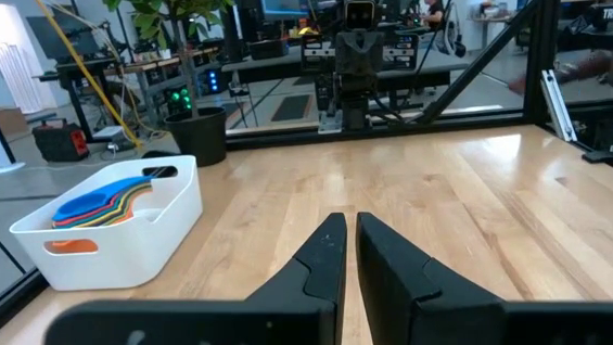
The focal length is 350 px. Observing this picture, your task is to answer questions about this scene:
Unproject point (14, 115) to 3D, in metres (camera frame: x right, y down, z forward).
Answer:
(-3.892, -0.759, 4.802)

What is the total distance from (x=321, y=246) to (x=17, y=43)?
631.5 centimetres

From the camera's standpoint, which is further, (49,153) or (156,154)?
(49,153)

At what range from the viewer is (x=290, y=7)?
110.5 centimetres

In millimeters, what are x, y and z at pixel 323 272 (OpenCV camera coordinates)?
(3, 19, 68)

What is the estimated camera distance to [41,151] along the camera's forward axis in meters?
4.17

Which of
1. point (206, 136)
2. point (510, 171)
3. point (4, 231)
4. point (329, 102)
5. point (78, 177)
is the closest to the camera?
point (510, 171)

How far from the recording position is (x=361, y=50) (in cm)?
51.7

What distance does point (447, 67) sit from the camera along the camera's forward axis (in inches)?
43.37

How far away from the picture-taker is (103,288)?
0.39 m

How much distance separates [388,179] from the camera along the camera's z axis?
1.809 ft

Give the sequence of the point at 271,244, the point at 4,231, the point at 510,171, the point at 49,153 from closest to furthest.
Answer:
1. the point at 271,244
2. the point at 510,171
3. the point at 4,231
4. the point at 49,153

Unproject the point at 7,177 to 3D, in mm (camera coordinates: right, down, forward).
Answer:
(-3258, 54, 3920)

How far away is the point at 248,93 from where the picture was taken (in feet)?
4.29

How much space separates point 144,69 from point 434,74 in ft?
16.57

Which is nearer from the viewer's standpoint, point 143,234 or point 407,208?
point 143,234

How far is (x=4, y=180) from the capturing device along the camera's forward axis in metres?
3.81

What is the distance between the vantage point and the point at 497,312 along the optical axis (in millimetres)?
35

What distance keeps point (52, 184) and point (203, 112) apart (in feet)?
11.70

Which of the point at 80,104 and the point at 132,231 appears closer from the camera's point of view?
the point at 132,231

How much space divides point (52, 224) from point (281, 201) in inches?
11.02

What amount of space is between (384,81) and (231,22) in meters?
0.54

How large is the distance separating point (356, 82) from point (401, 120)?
0.14 m
